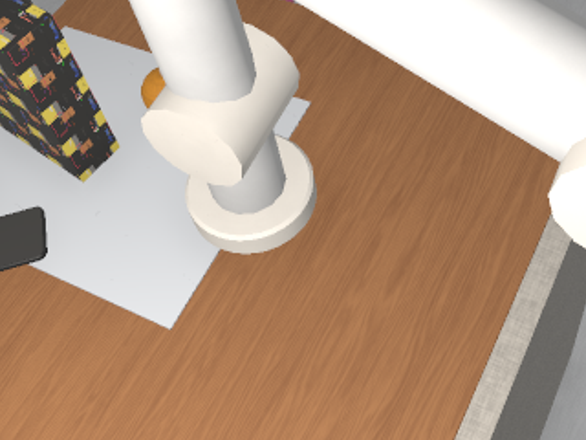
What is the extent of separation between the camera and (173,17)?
2.120 ft

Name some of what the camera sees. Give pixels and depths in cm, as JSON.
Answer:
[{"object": "box", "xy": [19, 68], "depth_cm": 81.9}]

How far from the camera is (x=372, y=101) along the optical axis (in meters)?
0.987

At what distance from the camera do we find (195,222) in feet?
2.955

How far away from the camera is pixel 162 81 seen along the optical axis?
97.1cm

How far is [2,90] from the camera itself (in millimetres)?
909

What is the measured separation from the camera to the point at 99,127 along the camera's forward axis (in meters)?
0.956

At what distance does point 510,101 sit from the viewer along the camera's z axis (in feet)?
1.617

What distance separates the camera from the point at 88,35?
1115 mm
